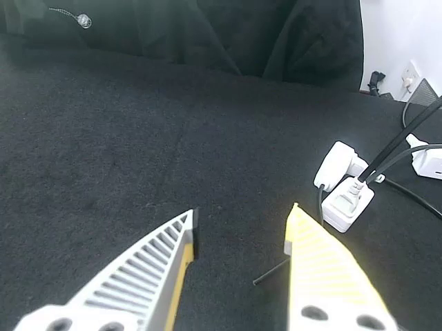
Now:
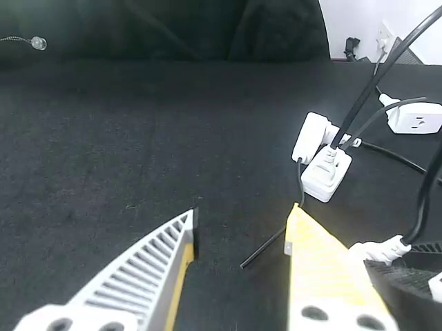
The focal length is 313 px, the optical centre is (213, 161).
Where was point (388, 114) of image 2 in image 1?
[413, 156]
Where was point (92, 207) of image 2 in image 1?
[114, 200]
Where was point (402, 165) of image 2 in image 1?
[422, 208]
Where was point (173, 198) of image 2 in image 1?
[192, 204]
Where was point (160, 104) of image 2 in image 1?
[190, 109]
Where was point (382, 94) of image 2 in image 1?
[409, 135]
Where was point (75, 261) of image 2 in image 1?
[91, 249]
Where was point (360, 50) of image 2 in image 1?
[384, 85]
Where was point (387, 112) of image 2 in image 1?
[413, 153]
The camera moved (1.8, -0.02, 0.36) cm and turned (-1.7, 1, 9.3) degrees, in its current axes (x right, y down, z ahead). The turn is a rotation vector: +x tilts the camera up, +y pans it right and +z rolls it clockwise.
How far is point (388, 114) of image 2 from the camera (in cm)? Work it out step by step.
In image 1: (413, 156)
Lens distortion: small
Without the rotation = (413, 156) rotated by (1.7, -1, -9.3) degrees = (402, 115)
Parallax in x = 402 - 388 = 14 px
Pixels from centre = 402 - 213 = 189 px
Depth = (focal length * move right - pixels from centre * move ahead) / parallax = (313 * 1.8 - 189 * 0.36) / 14 = (563.4 - 68.04) / 14 = 495.36 / 14 = 35.4 cm
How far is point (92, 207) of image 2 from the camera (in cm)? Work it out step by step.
In image 1: (114, 200)
Lens distortion: small
Without the rotation = (114, 200) rotated by (1.7, -1, -9.3) degrees = (115, 207)
Parallax in x = 115 - 92 = 23 px
Pixels from centre = 115 - 213 = -98 px
Depth = (focal length * move right - pixels from centre * move ahead) / parallax = (313 * 1.8 - (-98) * 0.36) / 23 = (563.4 - (-35.28)) / 23 = 598.68 / 23 = 26.0 cm
